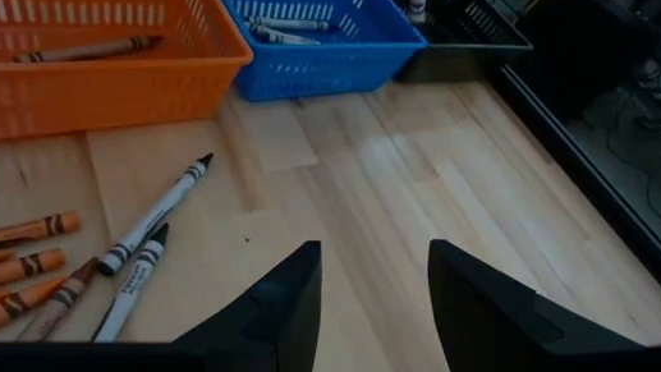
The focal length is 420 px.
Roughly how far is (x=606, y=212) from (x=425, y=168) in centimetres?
19.0

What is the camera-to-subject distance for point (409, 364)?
0.22 meters

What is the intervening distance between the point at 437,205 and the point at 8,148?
0.26 m

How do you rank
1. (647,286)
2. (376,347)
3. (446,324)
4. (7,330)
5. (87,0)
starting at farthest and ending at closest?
(647,286) > (87,0) > (376,347) > (7,330) > (446,324)

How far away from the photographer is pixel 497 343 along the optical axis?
0.224ft

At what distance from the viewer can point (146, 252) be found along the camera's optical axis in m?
0.20

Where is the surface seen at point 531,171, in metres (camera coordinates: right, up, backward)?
(0.185, 0.013, -0.379)

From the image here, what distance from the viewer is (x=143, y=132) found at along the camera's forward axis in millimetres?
249

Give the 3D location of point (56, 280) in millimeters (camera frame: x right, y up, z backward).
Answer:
(-120, -41, -181)

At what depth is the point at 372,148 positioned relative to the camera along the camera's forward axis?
31.6 centimetres

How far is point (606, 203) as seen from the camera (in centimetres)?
37.4

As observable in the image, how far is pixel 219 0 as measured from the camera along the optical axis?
25.6 cm

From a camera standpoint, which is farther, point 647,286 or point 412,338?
point 647,286

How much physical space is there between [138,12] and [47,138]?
11.5cm

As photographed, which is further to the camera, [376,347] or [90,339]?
[376,347]

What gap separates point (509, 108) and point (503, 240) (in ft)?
0.60

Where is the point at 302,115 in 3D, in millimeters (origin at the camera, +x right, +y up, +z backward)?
(-21, 52, -309)

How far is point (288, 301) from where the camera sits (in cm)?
7.1

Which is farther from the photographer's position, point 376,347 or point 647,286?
point 647,286

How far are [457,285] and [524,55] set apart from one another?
1.344 ft

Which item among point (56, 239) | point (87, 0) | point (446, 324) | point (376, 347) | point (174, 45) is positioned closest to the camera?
point (446, 324)

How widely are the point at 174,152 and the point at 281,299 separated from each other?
0.657 ft

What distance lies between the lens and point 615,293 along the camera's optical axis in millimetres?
322
